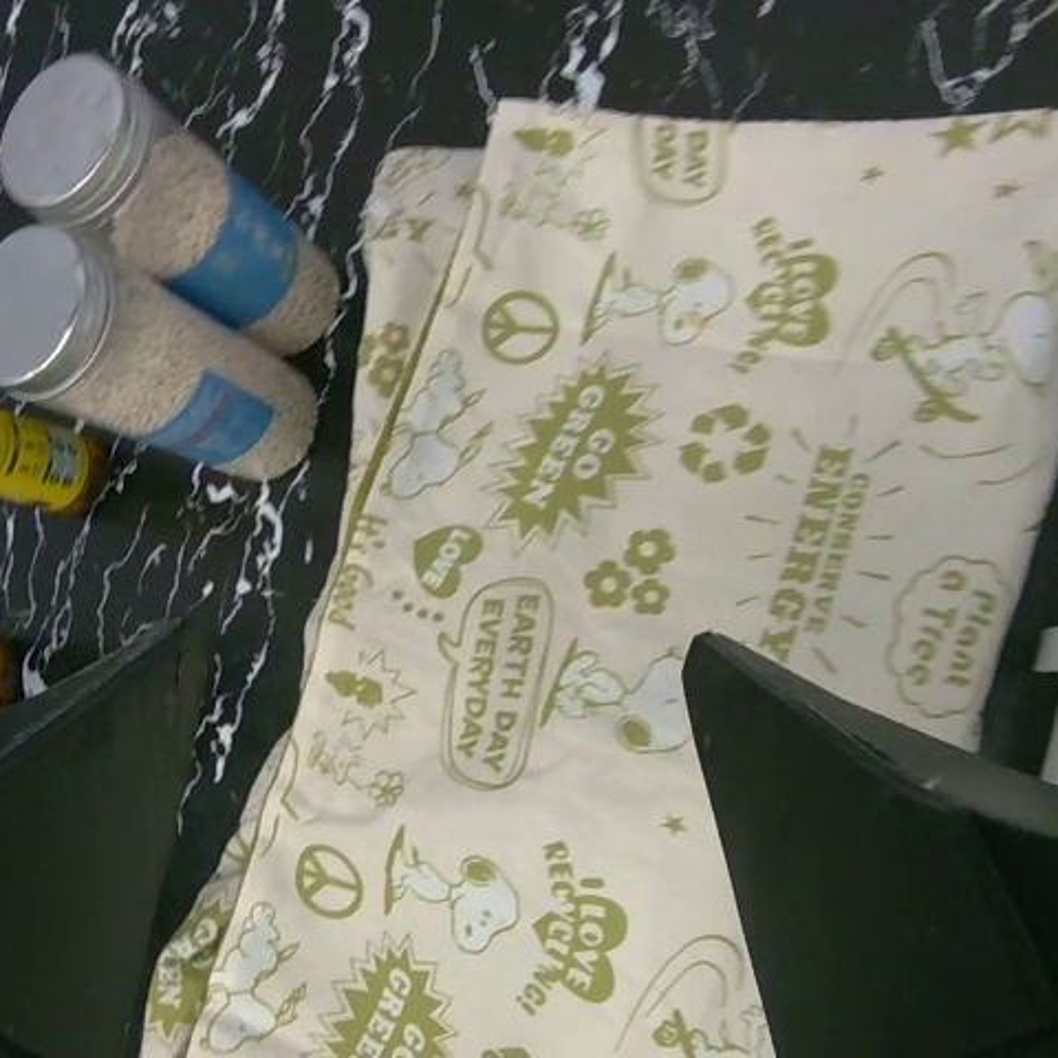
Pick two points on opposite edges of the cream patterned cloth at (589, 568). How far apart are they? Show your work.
Physical size ≈ 22.7 cm
Edges: (352, 503), (989, 680)
Size in pixels = sqrt((989 - 352)^2 + (680 - 503)^2) = 661 px
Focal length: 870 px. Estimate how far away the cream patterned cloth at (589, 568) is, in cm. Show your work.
Depth = focal length * physical size / size in pixels = 870 * 22.7 / 661 = 29.9 cm
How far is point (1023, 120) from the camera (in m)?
0.282
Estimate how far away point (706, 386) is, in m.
0.315
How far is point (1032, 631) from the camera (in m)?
0.282
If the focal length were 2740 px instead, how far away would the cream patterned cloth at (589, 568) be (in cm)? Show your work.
Depth = focal length * physical size / size in pixels = 2740 * 22.7 / 661 = 94.1 cm
